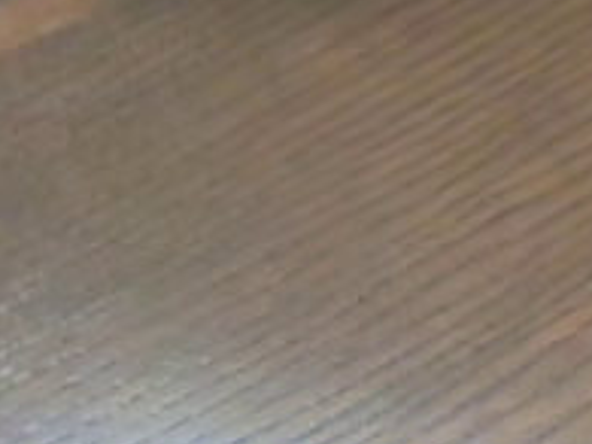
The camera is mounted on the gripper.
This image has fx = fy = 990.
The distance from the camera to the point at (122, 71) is 0.246 m.
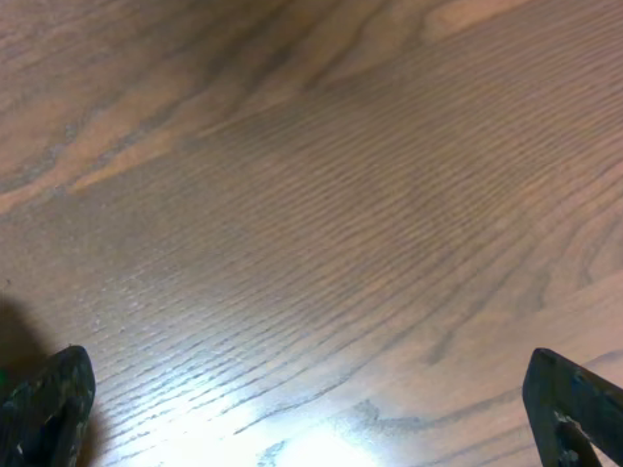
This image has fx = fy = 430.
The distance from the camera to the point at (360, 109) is 0.252 m.
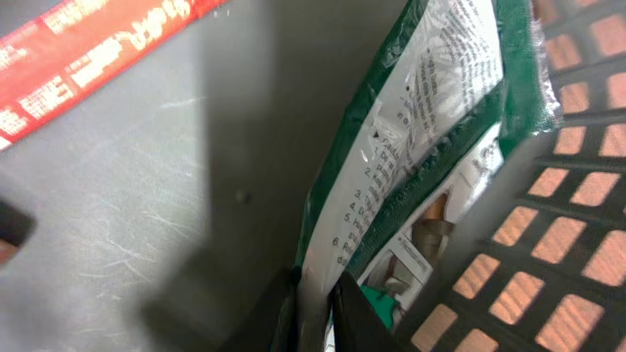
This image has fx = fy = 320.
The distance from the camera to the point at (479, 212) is 0.184 m.
